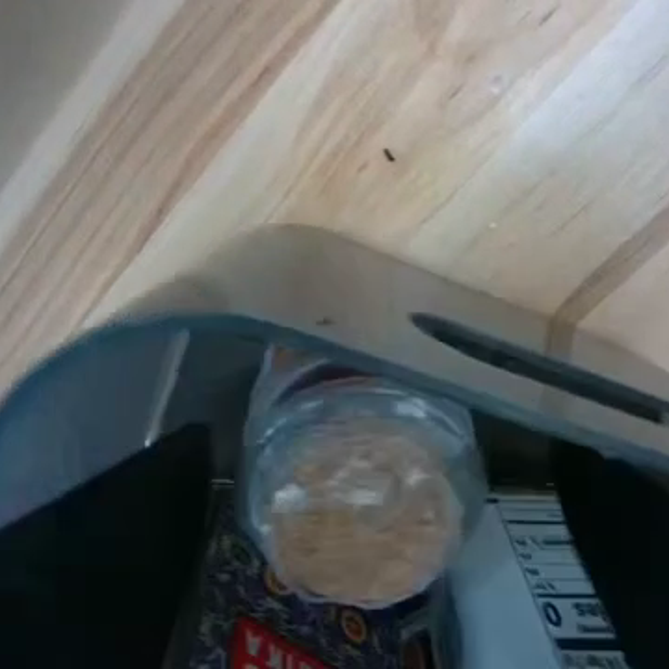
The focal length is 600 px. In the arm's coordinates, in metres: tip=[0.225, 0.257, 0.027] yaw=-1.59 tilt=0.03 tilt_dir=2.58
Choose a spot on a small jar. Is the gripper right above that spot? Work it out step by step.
Small jar: pixel (357, 487)
Spot straight below the gripper: (384, 444)
Error right in the picture ≈ -0.005 m
Error up in the picture ≈ 0.011 m (as if seen from straight overhead; perspective puts the point's pixel below the landing spot)
Picture right, in the arm's axes = (cos(yaw), sin(yaw)) = (cos(-1.59), sin(-1.59)) = (-0.019, -1.000)
Picture up, in the arm's axes = (-sin(yaw), cos(yaw)) = (1.000, -0.019)
Move = error right × picture right + error up × picture up = -0.005 × (-0.019, -1.000) + 0.011 × (1.000, -0.019) = (0.011, 0.005) m
Target = tip + move = (0.225, 0.257) + (0.011, 0.005) = (0.236, 0.262) m
Length of the move = √(0.011² + 0.005²) = 0.012 m
Lined up (within 0.02 m)? 0.012 < 0.02, so yes
